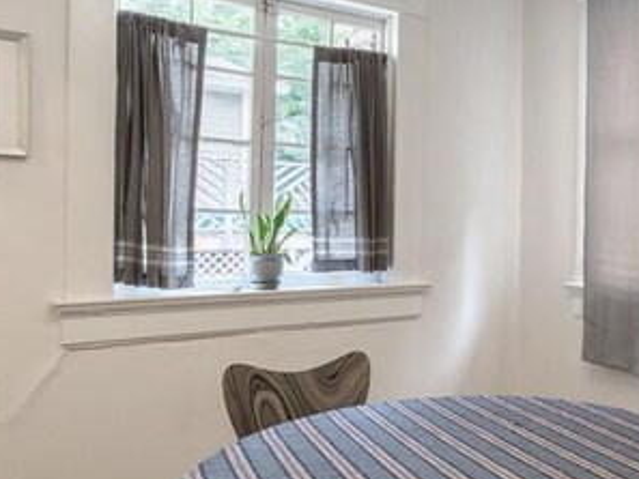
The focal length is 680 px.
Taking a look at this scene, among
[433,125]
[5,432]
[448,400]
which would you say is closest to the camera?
[448,400]

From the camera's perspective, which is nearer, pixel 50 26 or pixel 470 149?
pixel 50 26

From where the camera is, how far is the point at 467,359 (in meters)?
3.19

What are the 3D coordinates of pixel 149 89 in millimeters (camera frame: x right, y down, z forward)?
(-564, -525, 2546)

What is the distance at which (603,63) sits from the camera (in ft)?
8.81

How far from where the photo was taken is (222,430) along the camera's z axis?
8.85 ft

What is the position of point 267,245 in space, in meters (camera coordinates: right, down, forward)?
(-0.18, 0.02, 2.74)

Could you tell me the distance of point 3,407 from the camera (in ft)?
7.82

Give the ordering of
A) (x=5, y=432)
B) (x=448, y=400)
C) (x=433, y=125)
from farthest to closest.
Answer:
(x=433, y=125) > (x=5, y=432) > (x=448, y=400)

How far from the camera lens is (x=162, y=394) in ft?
8.53

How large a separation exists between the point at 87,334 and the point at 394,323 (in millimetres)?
1203

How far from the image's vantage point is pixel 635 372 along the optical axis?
2532 millimetres

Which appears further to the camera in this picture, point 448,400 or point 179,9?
point 179,9

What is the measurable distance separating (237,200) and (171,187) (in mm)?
280

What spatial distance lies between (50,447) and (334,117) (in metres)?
1.56

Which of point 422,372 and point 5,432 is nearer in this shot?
point 5,432

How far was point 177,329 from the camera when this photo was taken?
2.60m

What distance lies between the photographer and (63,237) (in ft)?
8.03

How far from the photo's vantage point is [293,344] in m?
2.79

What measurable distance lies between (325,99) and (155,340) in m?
1.14

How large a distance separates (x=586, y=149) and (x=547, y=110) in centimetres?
38

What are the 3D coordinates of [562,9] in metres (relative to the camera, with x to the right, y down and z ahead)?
(1.13, -1.07, 3.01)

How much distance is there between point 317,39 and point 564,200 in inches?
51.5
